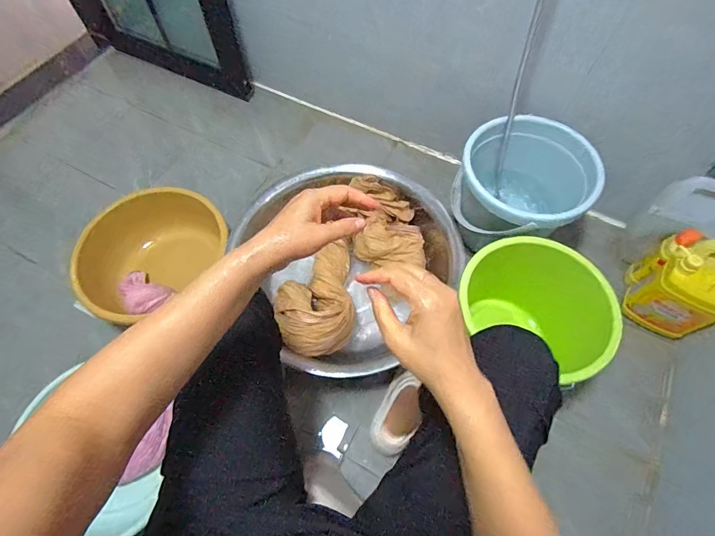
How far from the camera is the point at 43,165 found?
103.7 centimetres

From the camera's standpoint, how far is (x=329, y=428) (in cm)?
121.8

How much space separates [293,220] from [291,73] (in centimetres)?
97.1

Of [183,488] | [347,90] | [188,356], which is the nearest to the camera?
[188,356]

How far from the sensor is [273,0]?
1.014 m

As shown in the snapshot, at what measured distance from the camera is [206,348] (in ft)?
1.195

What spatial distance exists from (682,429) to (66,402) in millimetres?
992

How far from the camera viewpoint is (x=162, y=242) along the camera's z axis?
3.238 feet

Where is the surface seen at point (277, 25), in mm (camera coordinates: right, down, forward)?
(-221, -669, 1067)

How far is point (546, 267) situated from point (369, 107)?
69.2 cm

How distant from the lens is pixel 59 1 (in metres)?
1.165

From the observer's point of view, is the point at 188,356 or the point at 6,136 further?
the point at 6,136

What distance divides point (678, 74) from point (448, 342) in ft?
2.707

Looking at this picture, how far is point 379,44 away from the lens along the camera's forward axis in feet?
3.336

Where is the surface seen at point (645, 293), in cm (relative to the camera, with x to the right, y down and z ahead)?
(62.7, 5.5, 87.2)

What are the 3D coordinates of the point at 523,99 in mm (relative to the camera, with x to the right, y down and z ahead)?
(384, -392, 913)

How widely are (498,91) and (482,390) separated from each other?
32.76 inches

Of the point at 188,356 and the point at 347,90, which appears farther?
the point at 347,90

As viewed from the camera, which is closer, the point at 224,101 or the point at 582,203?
the point at 582,203

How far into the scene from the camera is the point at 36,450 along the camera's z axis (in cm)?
26.6

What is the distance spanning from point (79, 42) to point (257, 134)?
703mm

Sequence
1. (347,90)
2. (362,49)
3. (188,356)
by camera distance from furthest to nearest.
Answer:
(347,90)
(362,49)
(188,356)

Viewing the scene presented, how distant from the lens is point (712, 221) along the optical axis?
2.756 feet
